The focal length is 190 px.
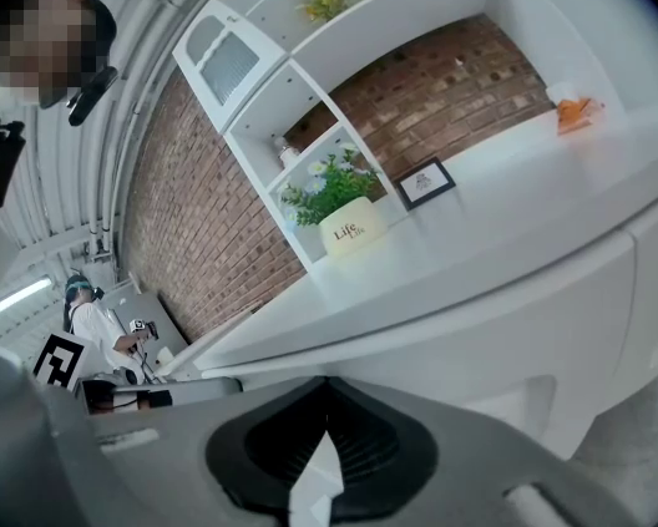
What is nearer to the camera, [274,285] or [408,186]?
[408,186]

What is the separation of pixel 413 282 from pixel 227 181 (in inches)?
43.81

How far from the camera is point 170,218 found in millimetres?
1201

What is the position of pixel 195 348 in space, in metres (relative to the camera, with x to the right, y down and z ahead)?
(-0.644, 0.393, 0.730)

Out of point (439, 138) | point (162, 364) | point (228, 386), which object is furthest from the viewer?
point (162, 364)

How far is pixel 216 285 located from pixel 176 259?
1.753ft

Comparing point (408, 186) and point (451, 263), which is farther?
point (408, 186)

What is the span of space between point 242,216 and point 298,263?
0.403m

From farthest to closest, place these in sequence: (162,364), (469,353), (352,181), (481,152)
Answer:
(162,364) > (481,152) > (352,181) > (469,353)

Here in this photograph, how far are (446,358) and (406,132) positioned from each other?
754mm

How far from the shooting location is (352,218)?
0.310 metres

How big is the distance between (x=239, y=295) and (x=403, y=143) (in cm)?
119.2

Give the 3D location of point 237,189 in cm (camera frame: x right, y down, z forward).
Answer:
(-47.5, -39.1, 90.5)

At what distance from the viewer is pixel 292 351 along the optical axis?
4.66 inches

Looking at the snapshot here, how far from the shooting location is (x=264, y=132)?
1.871ft

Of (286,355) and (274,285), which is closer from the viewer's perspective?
(286,355)

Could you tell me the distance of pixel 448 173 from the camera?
47.4cm

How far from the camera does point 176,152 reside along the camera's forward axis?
0.986 metres

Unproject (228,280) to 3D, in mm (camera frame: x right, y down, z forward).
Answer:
(-659, 106, 1143)

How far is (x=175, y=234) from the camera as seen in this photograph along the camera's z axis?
1.231 metres

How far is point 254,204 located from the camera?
0.894 meters

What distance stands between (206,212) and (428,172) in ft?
3.848

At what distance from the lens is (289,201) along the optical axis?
32.0 cm
